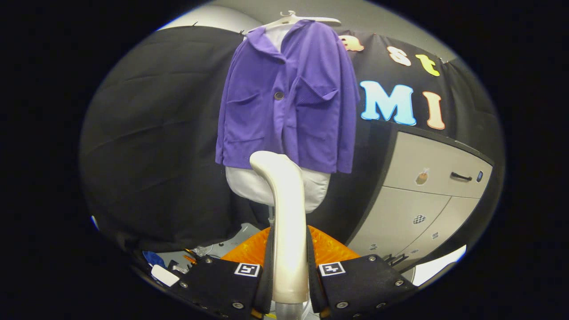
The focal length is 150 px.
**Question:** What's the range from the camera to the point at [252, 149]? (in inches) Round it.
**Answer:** Around 14 in.

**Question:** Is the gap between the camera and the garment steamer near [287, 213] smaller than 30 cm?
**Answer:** Yes.

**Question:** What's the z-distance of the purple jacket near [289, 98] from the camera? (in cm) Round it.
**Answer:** Around 28 cm.

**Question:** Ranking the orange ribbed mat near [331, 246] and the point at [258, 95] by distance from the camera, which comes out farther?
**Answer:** The point at [258, 95].

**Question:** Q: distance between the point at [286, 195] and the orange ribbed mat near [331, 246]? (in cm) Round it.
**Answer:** Around 7 cm.

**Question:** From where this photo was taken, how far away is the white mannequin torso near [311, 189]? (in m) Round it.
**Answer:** Around 0.33 m.

